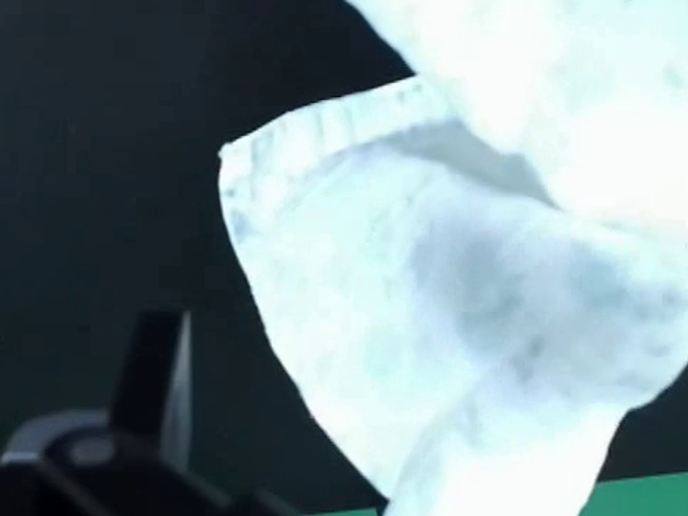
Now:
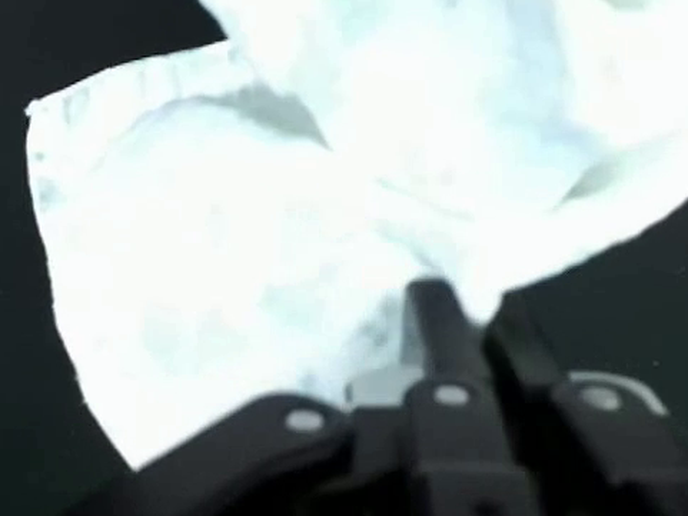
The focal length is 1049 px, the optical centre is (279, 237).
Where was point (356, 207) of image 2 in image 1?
[573, 247]
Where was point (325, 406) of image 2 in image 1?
moved
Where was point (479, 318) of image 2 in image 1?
out of view
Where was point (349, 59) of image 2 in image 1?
[566, 122]
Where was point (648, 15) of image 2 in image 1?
out of view
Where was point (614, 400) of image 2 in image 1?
on the gripper
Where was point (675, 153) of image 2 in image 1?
out of view
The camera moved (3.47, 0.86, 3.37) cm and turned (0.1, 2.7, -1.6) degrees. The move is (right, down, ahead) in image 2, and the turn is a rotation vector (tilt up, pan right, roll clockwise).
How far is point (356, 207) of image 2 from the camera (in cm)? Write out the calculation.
Same point in image 1: (573, 247)
Lens distortion: small
Without the rotation = (573, 247) rotated by (-0.1, -2.7, 1.6) degrees = (520, 256)
Parallax in x = 520 - 356 = 164 px
Pixels from centre = 520 - 279 = 241 px
Depth = (focal length × move right - pixels from centre × move ahead) / parallax = (1049 × 3.47 - 241 × 3.37) / 164 = (3640.03 - 812.17) / 164 = 2827.86 / 164 = 17.2 cm
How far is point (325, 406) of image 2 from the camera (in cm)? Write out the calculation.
Same point in image 1: it moved, so can't triangulate
Depth ≈ 12.4 cm
